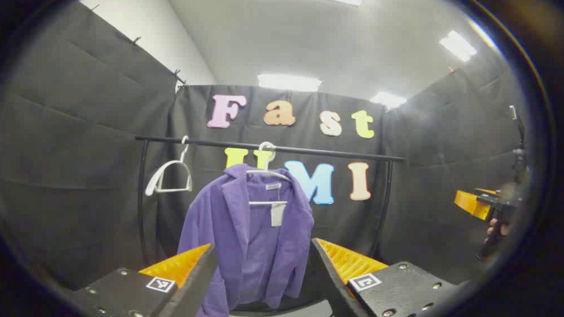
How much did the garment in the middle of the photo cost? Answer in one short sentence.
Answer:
The photo doesn't show what it cost, so I can't tell.
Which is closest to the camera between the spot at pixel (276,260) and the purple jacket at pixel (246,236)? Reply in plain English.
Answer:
Between the spot at pixel (276,260) and the purple jacket at pixel (246,236), the one more in the foreground is the purple jacket at pixel (246,236).
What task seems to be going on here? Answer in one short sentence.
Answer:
Grippers seem to be handling clothing on a rail.
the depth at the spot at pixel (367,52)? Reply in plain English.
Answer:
By my estimate, the spot at pixel (367,52) is 1.84 m from the camera.
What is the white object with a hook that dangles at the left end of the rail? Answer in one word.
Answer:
Hanger
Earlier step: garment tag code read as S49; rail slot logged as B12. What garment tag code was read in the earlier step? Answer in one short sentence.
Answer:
The garment tag code was S49.
